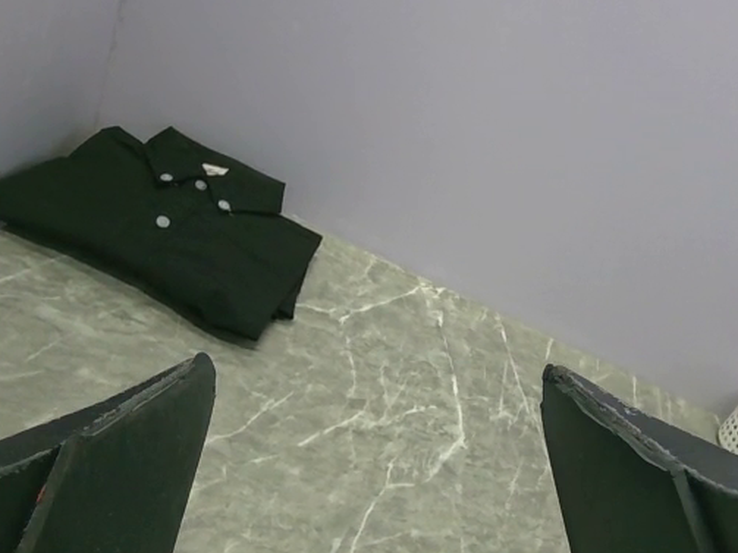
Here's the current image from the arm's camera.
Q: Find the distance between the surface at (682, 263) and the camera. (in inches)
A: approx. 28.7 in
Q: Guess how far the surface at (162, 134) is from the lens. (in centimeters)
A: approx. 67.8 cm
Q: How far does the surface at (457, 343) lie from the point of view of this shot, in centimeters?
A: approx. 69.1 cm
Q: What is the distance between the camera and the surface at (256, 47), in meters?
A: approx. 0.643 m
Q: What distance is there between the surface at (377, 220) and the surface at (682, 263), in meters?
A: approx. 0.402 m
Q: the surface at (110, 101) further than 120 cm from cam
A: no
